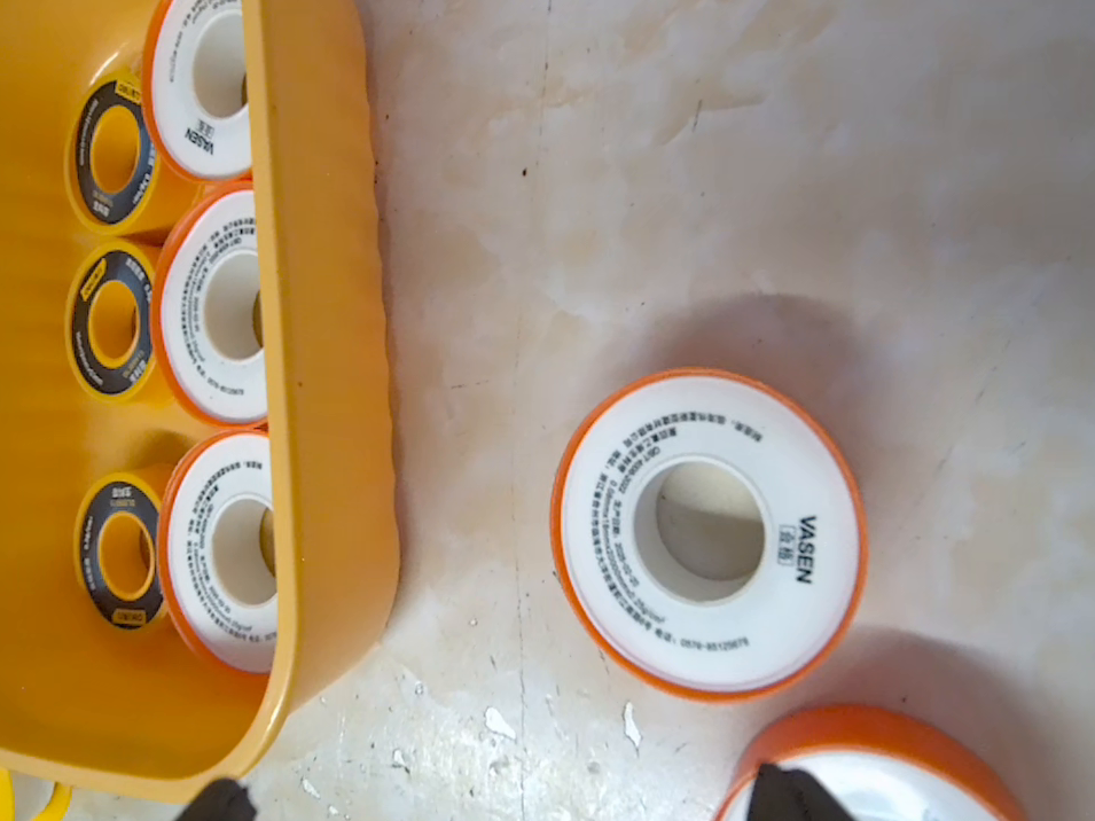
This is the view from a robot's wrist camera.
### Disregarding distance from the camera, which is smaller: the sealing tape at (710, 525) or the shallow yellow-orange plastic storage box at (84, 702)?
The sealing tape

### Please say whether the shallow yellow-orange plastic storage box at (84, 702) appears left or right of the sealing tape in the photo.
Left

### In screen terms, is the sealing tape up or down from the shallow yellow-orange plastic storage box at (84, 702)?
Up

